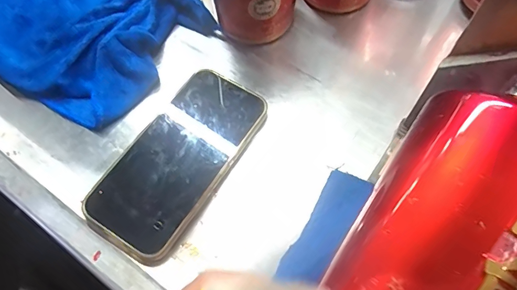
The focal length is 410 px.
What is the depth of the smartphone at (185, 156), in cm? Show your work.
Opposite edges: (236, 82), (114, 245)
Real span parallel to the image plane ≈ 16.3 cm
Span in the image = √((236 - 114)² + (245 - 82)²) = 204 px
Distance = focal length · real span / span in the image = 410 · 16.3 / 204 = 32.8 cm
